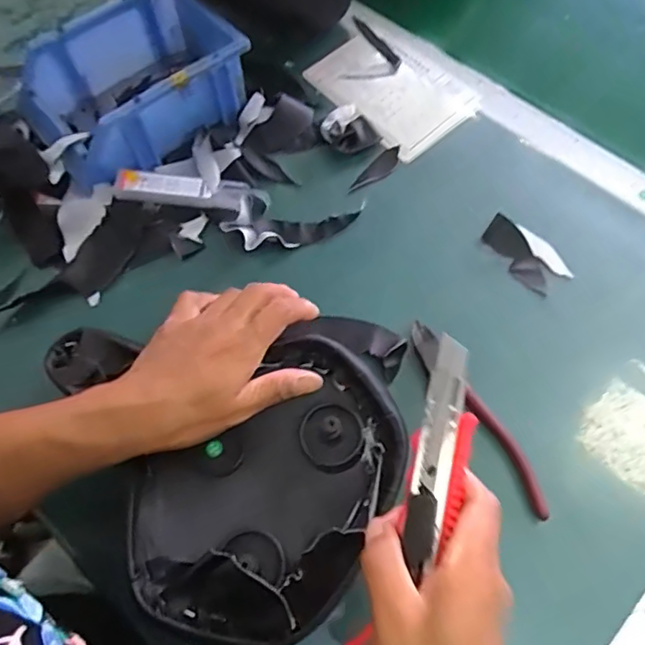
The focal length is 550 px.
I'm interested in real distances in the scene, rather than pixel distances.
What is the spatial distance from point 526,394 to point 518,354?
33mm

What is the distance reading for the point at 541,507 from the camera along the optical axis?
14.59 inches

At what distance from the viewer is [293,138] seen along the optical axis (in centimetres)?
51.8

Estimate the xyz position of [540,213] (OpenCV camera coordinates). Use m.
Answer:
(0.188, -0.094, 0.466)

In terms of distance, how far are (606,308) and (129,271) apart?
0.391 metres

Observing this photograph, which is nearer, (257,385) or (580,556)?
(257,385)

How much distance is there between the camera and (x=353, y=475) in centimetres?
34.8

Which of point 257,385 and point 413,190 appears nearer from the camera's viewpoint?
point 257,385

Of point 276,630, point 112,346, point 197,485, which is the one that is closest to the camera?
point 276,630

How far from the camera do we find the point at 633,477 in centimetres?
39.1

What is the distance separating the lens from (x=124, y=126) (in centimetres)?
44.7

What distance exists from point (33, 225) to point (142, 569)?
1.028 ft

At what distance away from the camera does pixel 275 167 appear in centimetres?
50.4

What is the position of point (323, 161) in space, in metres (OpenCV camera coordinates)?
(0.001, -0.149, 0.504)

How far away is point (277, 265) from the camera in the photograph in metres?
0.464

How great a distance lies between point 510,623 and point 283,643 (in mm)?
183

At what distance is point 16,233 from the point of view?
476 mm

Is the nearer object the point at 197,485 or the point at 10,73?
the point at 197,485

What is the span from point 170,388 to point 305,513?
0.113 m

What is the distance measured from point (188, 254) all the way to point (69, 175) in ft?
0.399

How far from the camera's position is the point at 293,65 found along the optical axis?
57.2cm

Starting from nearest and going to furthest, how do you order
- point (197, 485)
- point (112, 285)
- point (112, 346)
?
point (197, 485) < point (112, 346) < point (112, 285)

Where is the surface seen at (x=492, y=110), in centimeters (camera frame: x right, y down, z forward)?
(16.8, -21.0, 53.4)
